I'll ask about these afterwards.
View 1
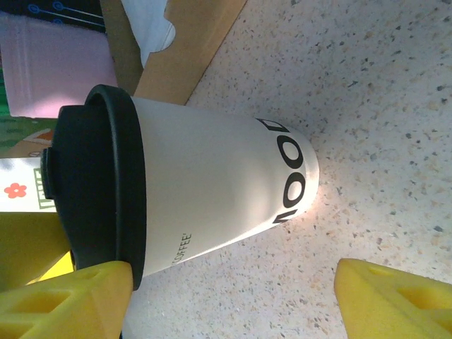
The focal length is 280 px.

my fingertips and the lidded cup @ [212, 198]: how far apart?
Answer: 0.028 metres
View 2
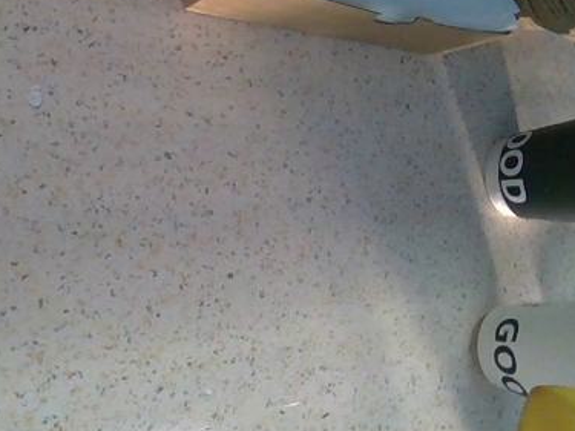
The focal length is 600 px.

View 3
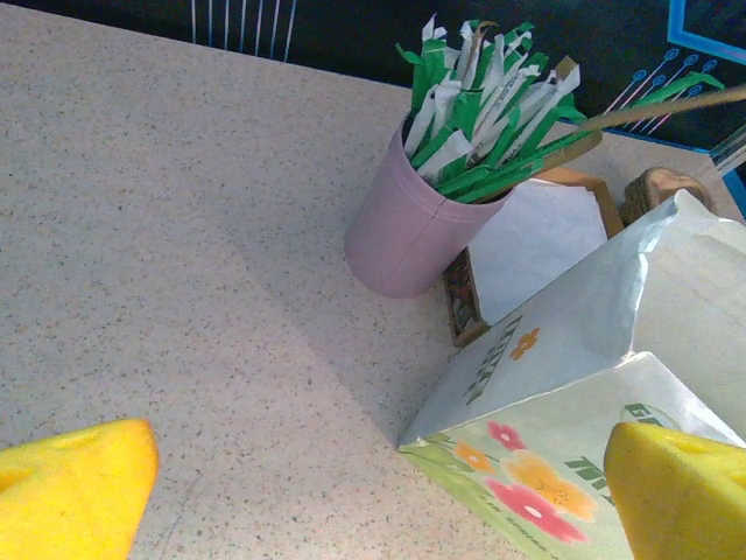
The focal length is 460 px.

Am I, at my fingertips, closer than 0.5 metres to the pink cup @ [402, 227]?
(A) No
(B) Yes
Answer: B
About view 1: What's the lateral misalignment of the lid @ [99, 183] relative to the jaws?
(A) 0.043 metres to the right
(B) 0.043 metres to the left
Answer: B
